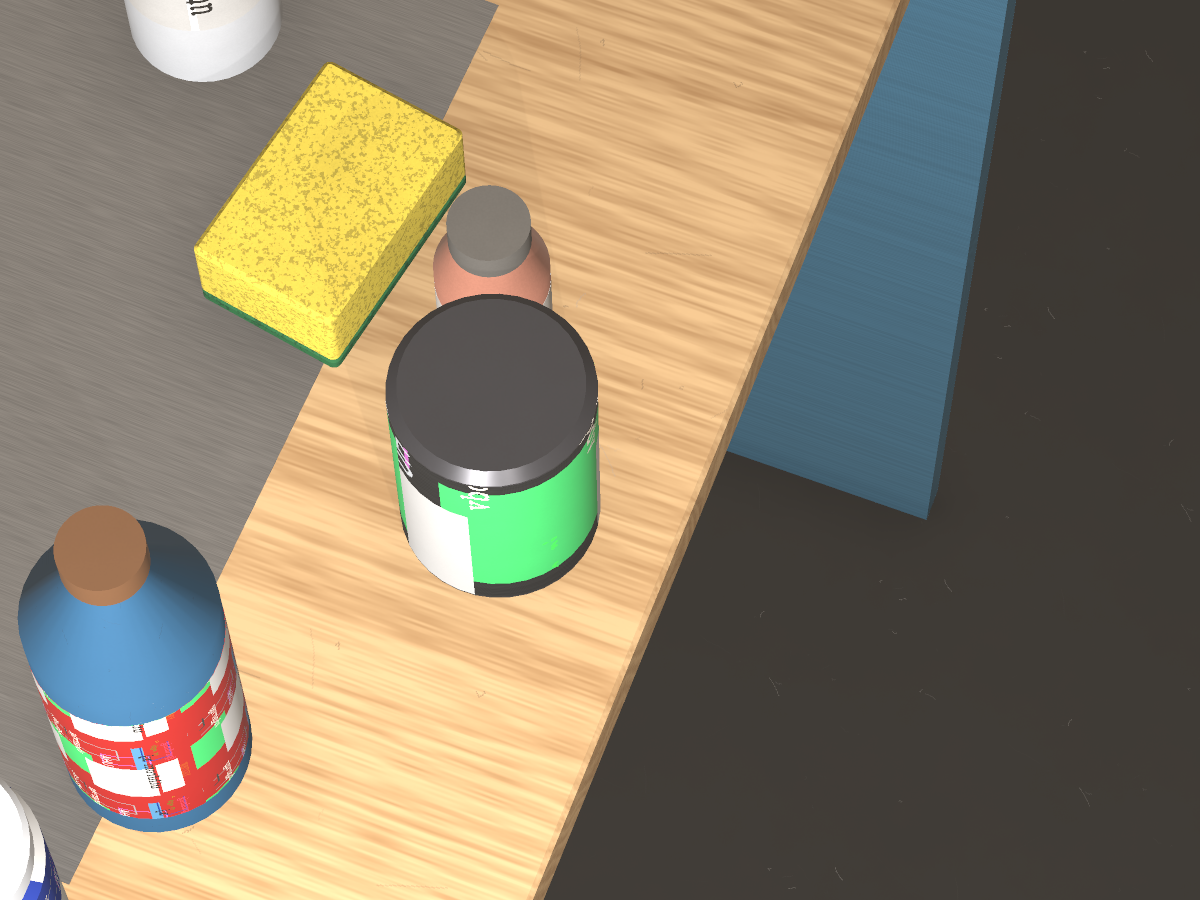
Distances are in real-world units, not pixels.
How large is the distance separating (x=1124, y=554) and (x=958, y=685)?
13.0cm

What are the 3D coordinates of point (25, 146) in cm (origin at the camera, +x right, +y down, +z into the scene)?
(-22.1, -11.7, 164.3)

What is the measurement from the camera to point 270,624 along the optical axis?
1.56 metres

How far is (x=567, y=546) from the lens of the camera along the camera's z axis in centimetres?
154.3

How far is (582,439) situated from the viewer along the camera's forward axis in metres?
1.48

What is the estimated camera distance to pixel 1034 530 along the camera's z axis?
252.1 centimetres

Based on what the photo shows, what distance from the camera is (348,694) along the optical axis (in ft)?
5.09

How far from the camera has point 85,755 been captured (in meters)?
1.47

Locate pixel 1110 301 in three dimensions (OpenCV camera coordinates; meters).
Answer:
(0.309, -0.090, 2.581)

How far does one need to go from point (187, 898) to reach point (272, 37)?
1.142ft

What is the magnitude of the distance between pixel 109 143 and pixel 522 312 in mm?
233

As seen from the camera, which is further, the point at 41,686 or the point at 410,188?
the point at 410,188

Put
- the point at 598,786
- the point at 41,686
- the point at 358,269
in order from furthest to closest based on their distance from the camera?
the point at 598,786
the point at 358,269
the point at 41,686

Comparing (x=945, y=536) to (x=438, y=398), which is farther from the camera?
(x=945, y=536)

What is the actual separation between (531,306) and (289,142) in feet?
0.51

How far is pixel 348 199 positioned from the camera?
1587 millimetres

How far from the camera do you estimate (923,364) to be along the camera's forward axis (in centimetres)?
233.9
